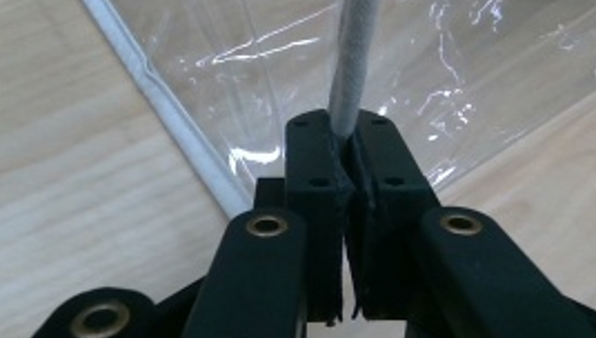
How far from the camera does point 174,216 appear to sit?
179 mm

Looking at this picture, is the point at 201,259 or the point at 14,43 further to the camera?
the point at 14,43

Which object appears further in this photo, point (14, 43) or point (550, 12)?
point (550, 12)

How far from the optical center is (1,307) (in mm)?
160

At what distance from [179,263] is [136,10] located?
0.421ft

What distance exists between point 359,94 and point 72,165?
13.2 cm

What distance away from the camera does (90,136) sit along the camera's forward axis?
0.193 meters

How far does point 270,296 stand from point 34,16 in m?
0.218

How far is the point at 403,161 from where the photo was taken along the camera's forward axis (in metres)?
0.093

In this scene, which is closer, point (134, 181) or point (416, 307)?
point (416, 307)

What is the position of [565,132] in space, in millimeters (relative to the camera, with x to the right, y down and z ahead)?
(117, -16, 207)

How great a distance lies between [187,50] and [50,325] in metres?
0.175

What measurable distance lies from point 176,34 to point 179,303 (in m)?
0.175

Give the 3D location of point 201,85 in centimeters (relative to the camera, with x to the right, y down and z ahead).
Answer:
(-4.2, -3.6, 20.9)

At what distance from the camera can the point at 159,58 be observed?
0.215m

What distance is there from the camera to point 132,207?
0.179 meters

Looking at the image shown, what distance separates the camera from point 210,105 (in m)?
0.204

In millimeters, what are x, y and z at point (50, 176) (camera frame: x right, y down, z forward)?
(-94, 3, 184)

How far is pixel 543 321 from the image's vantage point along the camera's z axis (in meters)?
0.056

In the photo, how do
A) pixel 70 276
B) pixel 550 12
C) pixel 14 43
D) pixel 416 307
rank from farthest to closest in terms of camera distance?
pixel 550 12
pixel 14 43
pixel 70 276
pixel 416 307

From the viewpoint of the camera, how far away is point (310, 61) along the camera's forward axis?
8.60 inches

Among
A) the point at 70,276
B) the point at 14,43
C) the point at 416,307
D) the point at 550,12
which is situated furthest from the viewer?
the point at 550,12

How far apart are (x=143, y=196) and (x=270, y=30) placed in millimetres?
99
